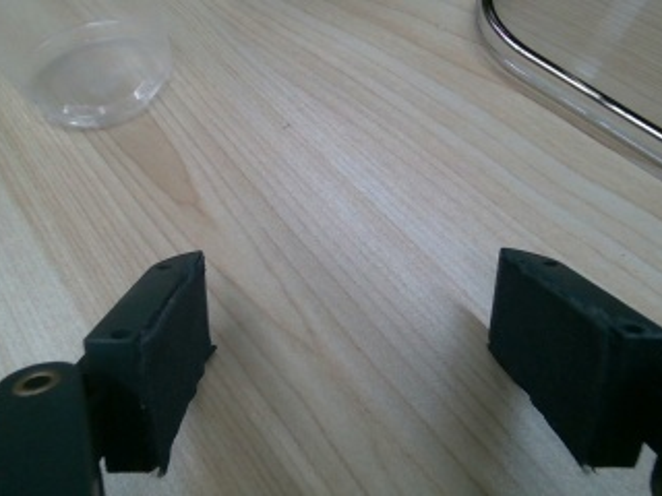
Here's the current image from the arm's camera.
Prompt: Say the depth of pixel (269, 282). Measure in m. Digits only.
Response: 0.113

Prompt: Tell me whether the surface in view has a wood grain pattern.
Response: Yes, the surface has a visible wood grain pattern.

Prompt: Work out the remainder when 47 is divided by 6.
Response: The remainder is 5.

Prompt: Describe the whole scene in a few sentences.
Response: Two dark gripper fingers reach in from the lower left and lower right over a pale wood-grain surface, with nothing between them. A clear, round plastic container stands at the upper left. At the upper right, a shiny metal bar or rim curves around a corner.

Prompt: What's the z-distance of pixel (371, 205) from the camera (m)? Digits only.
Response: 0.125

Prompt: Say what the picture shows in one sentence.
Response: An open gripper with dark fingers is over a light wood-grain surface, with a clear plastic container and a curved shiny metal edge in the background.

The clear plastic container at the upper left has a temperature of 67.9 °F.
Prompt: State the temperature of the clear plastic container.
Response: The clear plastic container's temperature is 67.9 °F.

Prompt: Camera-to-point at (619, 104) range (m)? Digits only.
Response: 0.137

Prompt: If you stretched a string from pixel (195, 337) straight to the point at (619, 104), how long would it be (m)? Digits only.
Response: 0.137

